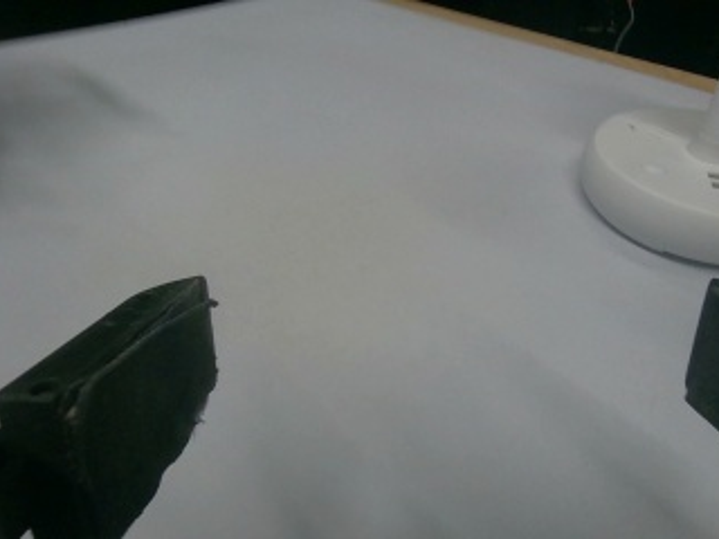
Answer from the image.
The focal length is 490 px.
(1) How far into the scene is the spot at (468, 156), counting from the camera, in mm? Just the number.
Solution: 294
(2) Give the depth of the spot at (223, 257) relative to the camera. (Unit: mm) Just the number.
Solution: 230
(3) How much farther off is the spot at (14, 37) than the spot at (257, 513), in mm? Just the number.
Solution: 335
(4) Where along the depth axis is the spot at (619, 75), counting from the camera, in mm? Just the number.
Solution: 389
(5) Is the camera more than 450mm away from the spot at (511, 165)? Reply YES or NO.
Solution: NO
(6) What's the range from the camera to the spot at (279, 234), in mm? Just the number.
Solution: 242
